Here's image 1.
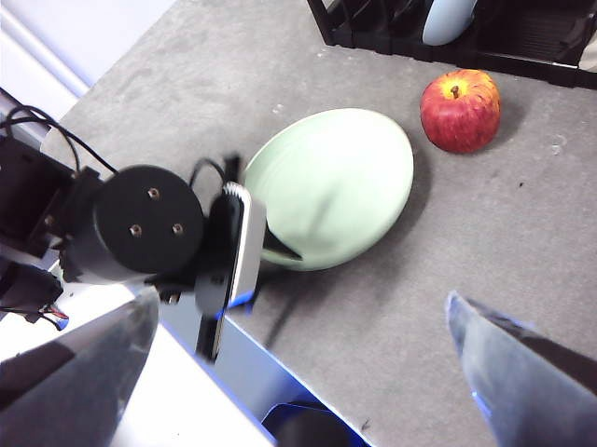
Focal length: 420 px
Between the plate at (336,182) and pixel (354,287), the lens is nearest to pixel (354,287).
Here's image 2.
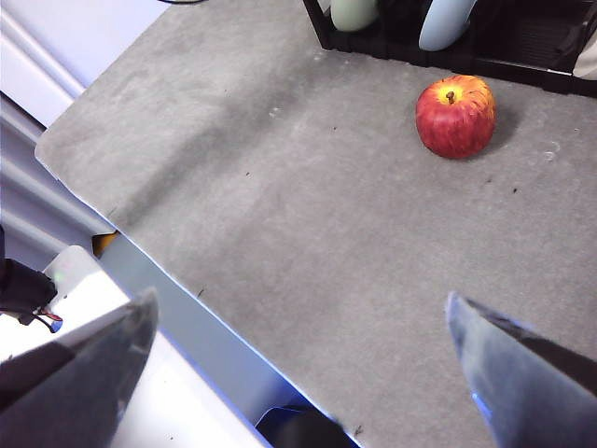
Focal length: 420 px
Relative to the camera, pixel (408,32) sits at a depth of 514mm.
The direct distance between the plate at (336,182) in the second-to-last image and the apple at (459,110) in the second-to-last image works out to 147mm.
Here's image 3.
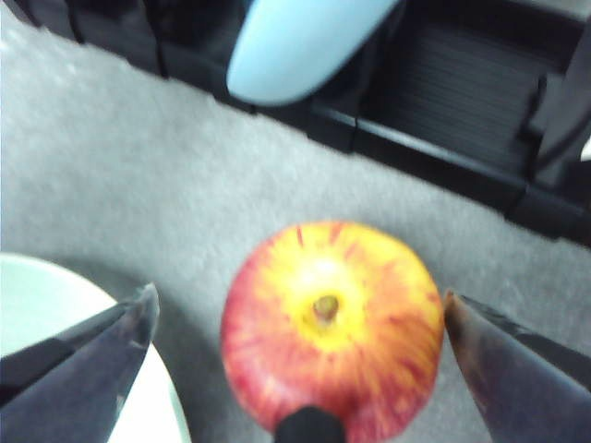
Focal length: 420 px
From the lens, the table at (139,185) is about 205mm away.
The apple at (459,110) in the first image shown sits 370mm from the camera.
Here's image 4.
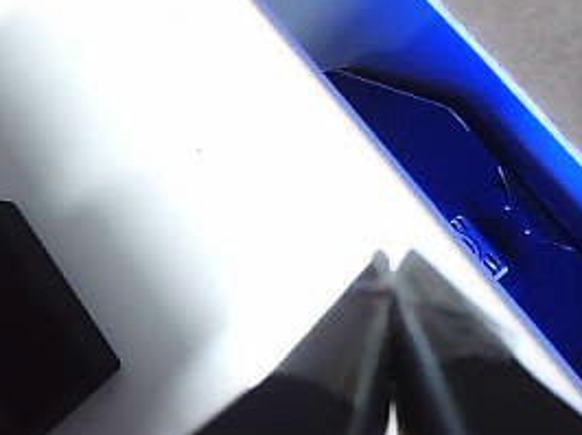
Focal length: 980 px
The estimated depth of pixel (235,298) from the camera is 374mm.
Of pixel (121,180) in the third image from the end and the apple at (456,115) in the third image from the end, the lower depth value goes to the apple at (456,115) in the third image from the end.
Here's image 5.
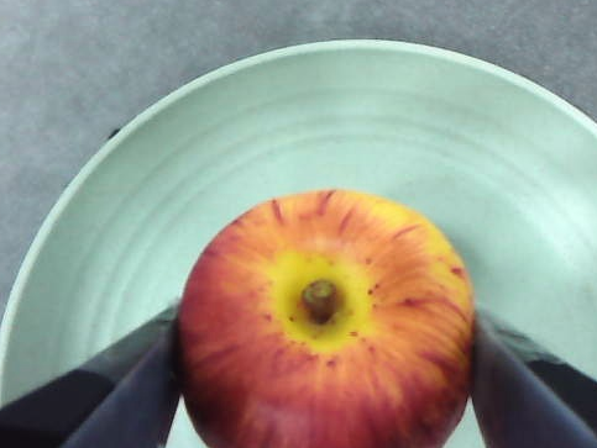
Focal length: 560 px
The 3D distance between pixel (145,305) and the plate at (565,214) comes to 135mm.
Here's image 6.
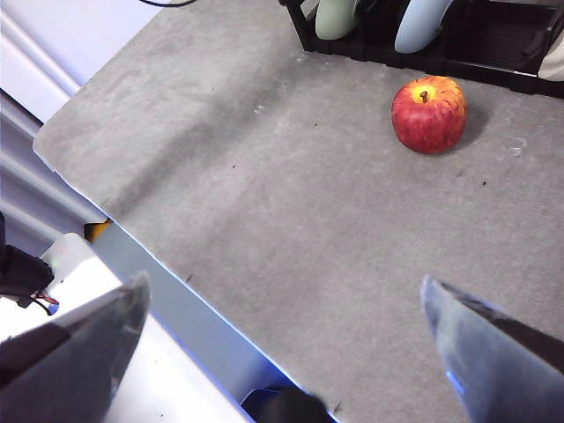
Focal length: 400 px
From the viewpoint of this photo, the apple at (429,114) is 377mm away.
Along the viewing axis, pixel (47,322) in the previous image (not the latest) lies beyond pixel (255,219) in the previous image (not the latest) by 60mm.
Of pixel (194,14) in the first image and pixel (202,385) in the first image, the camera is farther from pixel (194,14) in the first image.
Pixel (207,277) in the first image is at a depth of 269mm.
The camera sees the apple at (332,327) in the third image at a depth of 113mm.
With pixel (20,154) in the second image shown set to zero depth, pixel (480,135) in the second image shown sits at -954mm.
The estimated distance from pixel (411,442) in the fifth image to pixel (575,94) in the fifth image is 138mm.
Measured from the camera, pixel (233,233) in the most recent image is 467mm away.
